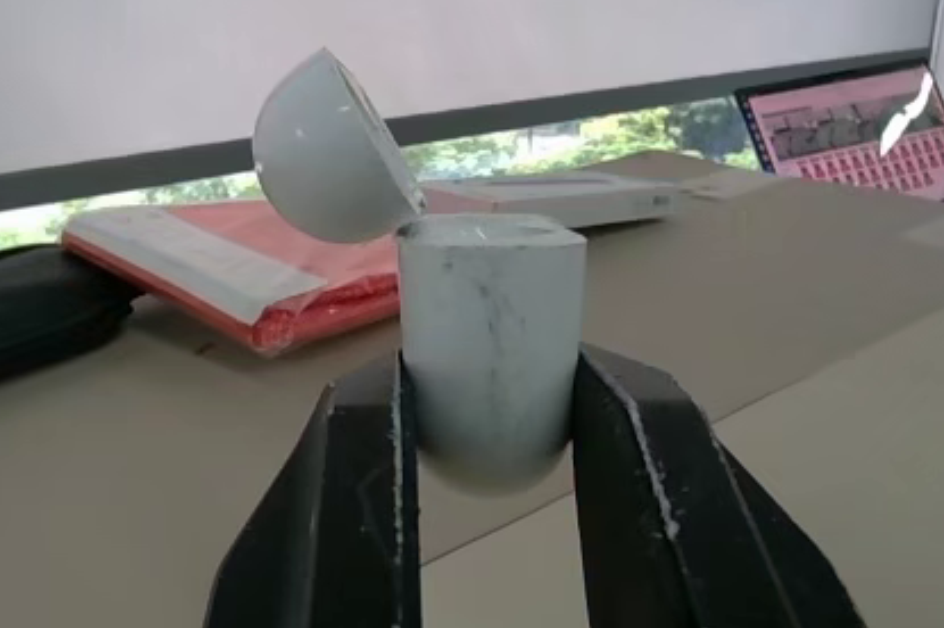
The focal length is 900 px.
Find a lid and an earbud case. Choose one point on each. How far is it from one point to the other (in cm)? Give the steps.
Lid: at (335, 149), depth ≈ 9.6 cm
Earbud case: at (485, 326), depth ≈ 9.1 cm
Gap across the image ≈ 2.4 cm
Depth gap = 9.6 − 9.1 = 0.5 cm
Straight-line distance = √(gap across the image² + depth gap²) = √(2.4² + 0.5²) = 2.5 cm
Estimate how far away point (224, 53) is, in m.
0.734
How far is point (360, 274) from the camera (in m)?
0.435
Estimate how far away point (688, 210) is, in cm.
67.1
